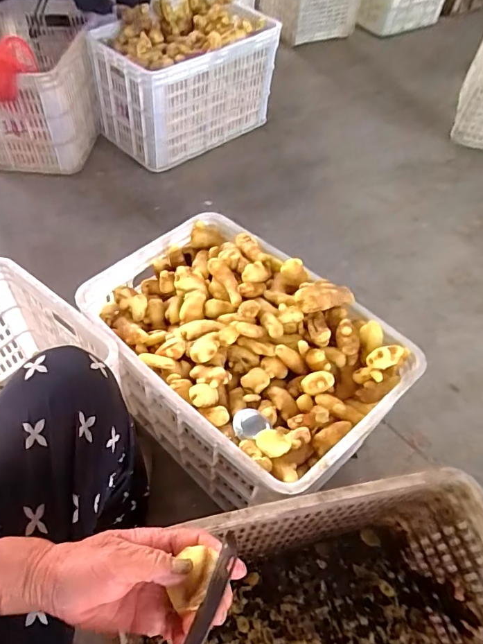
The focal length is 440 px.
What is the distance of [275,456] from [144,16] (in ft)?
4.82

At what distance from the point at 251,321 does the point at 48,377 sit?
393mm

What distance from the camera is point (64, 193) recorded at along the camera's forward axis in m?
1.42

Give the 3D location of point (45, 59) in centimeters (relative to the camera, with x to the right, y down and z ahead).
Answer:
(-74.6, -94.0, 174.9)

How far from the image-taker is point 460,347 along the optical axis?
1159 millimetres

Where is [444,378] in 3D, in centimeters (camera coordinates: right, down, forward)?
(45.5, 14.7, 106.9)

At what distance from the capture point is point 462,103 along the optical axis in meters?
1.73

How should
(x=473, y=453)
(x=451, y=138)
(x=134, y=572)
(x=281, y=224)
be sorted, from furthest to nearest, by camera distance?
(x=451, y=138) > (x=281, y=224) > (x=473, y=453) > (x=134, y=572)

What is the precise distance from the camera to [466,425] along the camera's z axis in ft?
3.30

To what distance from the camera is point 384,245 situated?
1383 millimetres

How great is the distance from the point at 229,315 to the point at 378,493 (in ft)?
1.22

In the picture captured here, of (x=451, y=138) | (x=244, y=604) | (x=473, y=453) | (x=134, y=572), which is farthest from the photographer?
(x=451, y=138)

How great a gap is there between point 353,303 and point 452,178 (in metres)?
1.00

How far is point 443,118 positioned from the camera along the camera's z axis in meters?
1.78

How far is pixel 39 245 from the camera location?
3.943 feet

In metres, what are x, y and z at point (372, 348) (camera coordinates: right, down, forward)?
(0.207, 0.055, 0.755)

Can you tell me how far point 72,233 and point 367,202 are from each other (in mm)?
898

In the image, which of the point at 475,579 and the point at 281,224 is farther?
the point at 281,224

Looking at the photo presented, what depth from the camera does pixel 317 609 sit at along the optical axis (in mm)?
714

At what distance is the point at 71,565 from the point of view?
0.28 meters

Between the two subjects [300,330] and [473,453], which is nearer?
[300,330]

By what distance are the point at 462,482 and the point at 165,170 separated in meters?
1.28

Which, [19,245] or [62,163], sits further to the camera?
[62,163]
